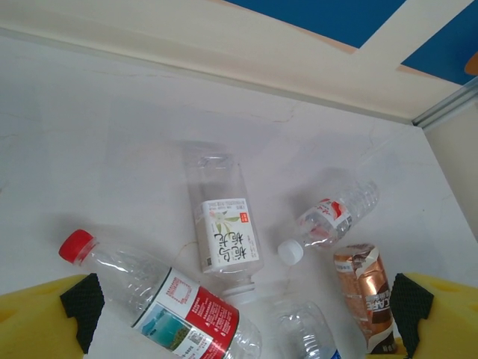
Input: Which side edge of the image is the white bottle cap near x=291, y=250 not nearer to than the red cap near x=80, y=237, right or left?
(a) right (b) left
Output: b
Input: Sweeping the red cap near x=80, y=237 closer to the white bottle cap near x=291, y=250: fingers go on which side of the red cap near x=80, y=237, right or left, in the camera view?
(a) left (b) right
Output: a
